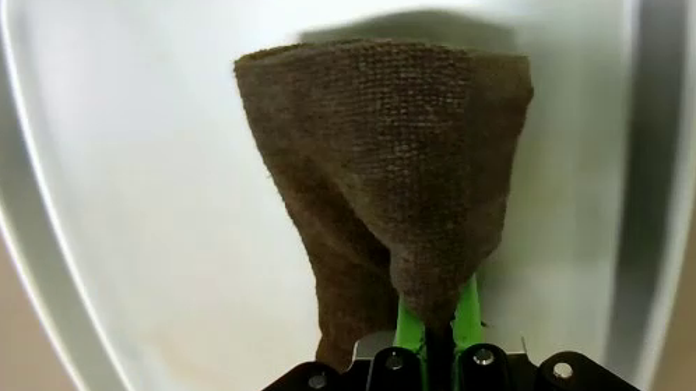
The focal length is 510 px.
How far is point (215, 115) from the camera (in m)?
0.18
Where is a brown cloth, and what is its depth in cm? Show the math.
Position in the image: (386, 140)
Opposite edges: (372, 40), (452, 311)
Size in the image = sqrt((452 - 372)^2 + (311 - 40)^2) = 283 px
Real size: about 6.6 cm
Distance from the camera = focal length * real size / size in the image = 510 * 6.6 / 283 = 11.9 cm
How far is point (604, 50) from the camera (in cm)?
15.2
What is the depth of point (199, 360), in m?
0.23
